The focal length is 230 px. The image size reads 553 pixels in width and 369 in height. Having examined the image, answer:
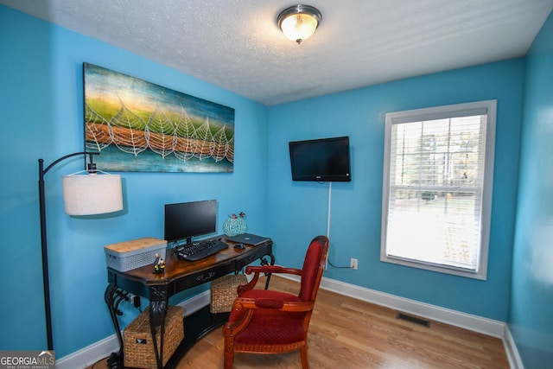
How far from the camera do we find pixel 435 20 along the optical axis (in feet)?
4.89

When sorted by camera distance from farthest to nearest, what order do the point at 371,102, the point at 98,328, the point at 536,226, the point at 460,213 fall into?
the point at 371,102
the point at 460,213
the point at 98,328
the point at 536,226

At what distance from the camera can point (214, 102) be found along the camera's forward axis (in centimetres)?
260

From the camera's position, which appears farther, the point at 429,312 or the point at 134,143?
the point at 429,312

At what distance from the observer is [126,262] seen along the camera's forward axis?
159 centimetres

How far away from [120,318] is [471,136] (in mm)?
3429

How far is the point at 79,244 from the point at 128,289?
0.50m

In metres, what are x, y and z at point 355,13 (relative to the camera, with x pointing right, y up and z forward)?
(0.49, 1.06, 1.43)

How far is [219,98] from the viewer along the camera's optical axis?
2.68m

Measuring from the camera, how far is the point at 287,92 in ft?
9.36

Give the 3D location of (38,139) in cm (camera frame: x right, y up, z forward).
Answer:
(-155, 29, 150)

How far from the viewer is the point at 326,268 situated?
2.96 m

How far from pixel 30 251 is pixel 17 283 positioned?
0.65ft

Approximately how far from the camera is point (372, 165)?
2.63 meters

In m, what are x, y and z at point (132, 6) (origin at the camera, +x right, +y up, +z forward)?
(-0.87, 1.07, 1.39)

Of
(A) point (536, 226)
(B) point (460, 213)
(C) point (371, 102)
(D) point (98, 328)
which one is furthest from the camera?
(C) point (371, 102)

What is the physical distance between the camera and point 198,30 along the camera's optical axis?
1613mm

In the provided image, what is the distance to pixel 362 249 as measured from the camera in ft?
8.93

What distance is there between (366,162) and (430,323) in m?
1.73

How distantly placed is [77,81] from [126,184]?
0.80 metres

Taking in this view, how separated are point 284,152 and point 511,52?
2.36 meters

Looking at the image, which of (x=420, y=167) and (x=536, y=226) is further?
(x=420, y=167)
